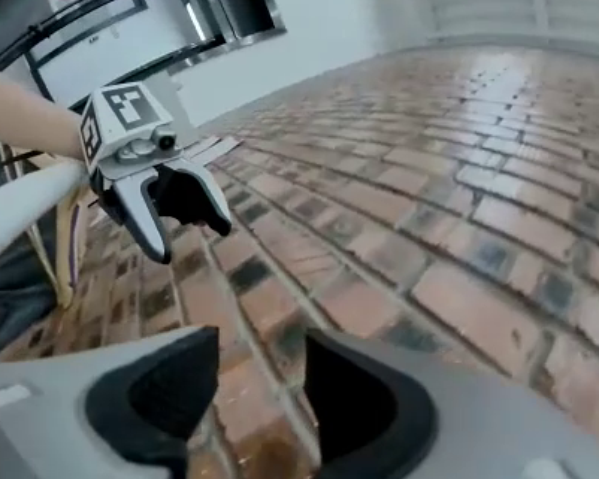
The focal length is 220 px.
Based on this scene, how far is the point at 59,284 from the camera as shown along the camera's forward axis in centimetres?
27.6

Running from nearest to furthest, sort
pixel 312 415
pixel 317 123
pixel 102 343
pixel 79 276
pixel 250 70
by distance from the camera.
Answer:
pixel 312 415, pixel 102 343, pixel 79 276, pixel 317 123, pixel 250 70

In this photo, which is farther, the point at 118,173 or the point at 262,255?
the point at 262,255

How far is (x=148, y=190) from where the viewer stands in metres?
0.211

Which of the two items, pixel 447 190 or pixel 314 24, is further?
pixel 314 24

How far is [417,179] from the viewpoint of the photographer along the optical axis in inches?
11.79

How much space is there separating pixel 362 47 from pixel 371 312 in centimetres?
339.9

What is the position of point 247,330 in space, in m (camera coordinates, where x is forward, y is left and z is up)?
(0.201, 0.047, -0.086)

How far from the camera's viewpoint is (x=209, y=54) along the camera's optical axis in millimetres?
1588

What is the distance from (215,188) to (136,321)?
0.652 feet

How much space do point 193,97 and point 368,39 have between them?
2.415m

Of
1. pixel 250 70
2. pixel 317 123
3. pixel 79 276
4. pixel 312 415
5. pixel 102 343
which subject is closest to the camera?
pixel 312 415

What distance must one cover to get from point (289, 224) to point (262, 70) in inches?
92.46

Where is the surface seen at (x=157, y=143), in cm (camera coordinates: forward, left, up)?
(19.7, 14.9, 10.1)

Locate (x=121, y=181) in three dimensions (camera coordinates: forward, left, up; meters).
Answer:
(0.172, 0.170, 0.054)

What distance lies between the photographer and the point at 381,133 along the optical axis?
44.9 centimetres

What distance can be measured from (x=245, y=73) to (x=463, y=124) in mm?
2190

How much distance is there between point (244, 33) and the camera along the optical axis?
5.553 ft

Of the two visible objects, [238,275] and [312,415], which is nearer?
[312,415]

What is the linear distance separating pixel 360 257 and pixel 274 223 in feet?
0.448

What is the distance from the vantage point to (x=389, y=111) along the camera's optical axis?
550 mm

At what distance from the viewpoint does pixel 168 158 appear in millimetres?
216

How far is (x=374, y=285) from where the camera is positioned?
205 mm
